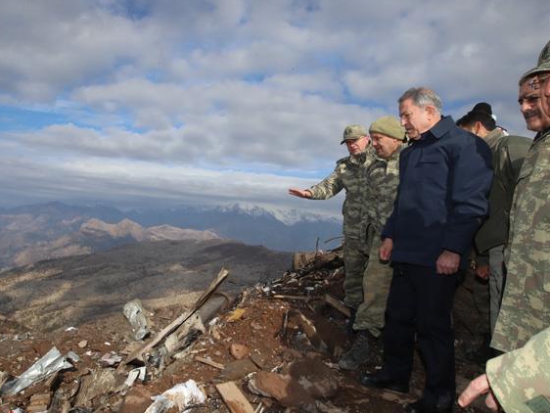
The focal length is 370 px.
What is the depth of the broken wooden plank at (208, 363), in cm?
426.6
